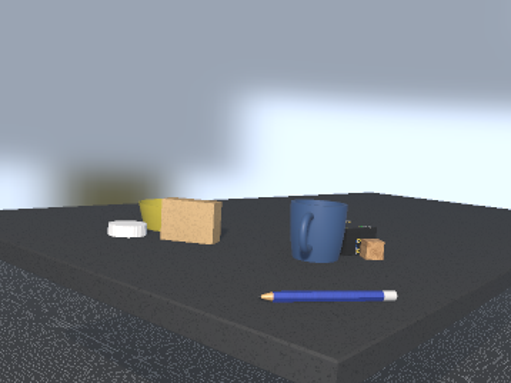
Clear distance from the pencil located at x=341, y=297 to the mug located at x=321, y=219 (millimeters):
133
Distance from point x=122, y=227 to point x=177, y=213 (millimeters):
84
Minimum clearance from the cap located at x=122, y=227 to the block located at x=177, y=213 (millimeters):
31
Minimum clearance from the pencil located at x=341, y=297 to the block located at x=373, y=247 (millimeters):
188
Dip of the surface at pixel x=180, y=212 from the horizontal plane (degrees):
90
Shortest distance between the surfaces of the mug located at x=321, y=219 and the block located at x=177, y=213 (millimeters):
115
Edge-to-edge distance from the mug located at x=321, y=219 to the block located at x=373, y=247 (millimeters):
35
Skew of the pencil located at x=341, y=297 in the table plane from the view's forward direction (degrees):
81
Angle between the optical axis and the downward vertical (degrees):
85
